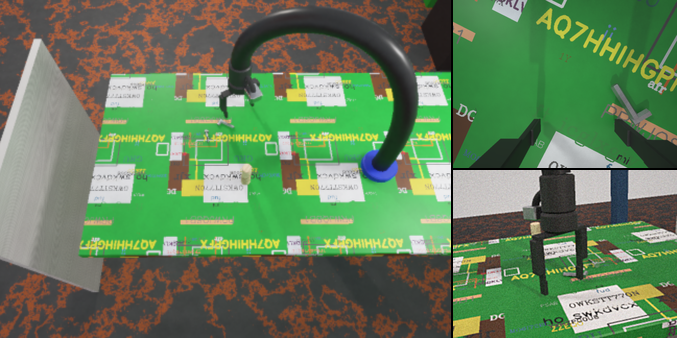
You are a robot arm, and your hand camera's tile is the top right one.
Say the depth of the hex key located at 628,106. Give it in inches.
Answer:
The camera is 4.5in from the hex key located at 628,106.
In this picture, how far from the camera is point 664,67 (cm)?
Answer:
Its depth is about 11.8cm.
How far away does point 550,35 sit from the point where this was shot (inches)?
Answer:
Close to 4.8in.
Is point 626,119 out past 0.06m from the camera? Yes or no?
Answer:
yes
